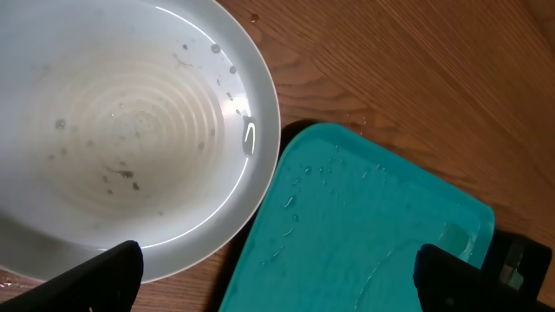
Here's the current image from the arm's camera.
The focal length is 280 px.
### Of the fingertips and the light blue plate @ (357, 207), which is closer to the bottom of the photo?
The fingertips.

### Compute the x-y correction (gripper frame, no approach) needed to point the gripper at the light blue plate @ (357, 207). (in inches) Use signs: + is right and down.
[3.3, 4.3]

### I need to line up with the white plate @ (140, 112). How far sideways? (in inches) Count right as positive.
-3.5

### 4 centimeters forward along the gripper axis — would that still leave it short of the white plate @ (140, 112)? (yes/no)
Yes.

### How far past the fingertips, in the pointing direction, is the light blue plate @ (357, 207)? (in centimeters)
17.6

